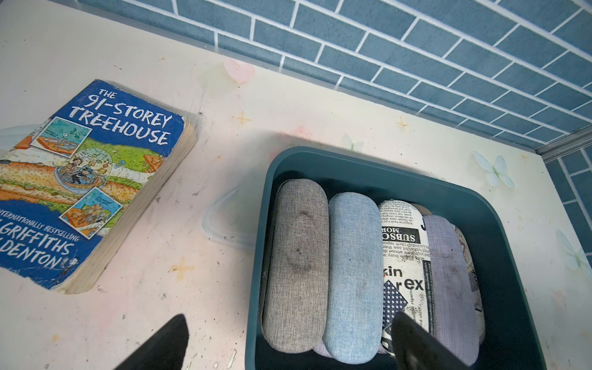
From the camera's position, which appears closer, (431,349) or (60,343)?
(431,349)

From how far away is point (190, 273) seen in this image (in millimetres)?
235

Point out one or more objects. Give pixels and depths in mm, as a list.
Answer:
- paperback book (89, 179): 213 mm

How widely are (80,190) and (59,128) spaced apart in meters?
0.078

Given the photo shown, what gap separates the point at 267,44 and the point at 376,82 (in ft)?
0.756

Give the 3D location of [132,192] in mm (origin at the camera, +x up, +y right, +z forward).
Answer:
(4, -162, 214)

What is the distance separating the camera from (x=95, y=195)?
208 mm

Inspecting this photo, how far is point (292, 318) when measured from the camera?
7.10 inches

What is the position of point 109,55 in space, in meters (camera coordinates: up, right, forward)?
(0.190, -0.259, 0.298)

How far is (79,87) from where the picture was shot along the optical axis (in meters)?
0.271

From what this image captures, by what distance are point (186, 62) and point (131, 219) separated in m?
0.249

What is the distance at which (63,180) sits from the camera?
8.18 inches

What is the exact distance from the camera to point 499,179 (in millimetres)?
457

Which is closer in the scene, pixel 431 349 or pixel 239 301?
pixel 431 349

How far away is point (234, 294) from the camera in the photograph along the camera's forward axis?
0.790 ft

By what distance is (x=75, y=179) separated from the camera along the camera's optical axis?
21.0cm

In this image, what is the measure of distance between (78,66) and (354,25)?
1.334 feet

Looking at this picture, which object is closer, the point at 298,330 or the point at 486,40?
the point at 298,330
